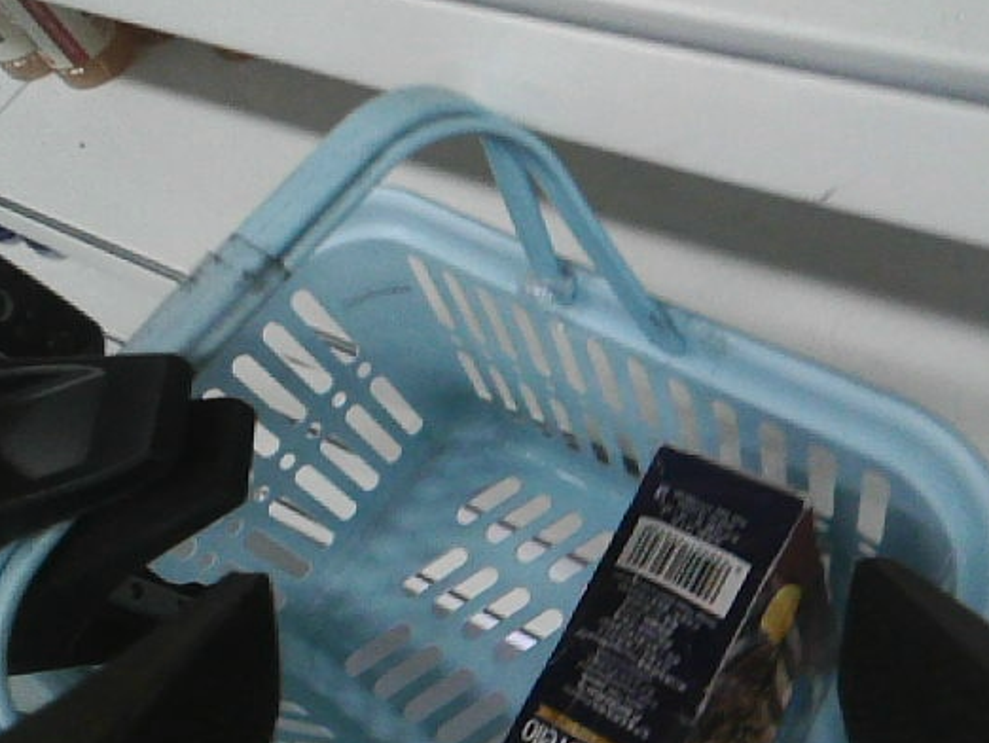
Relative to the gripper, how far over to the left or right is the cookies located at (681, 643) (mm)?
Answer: right 31 mm
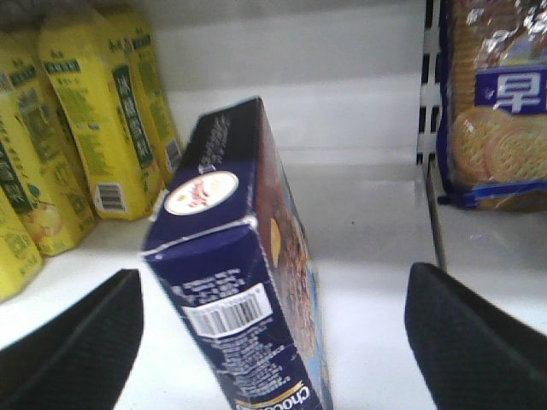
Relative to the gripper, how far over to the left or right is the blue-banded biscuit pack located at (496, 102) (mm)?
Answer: right 163 mm
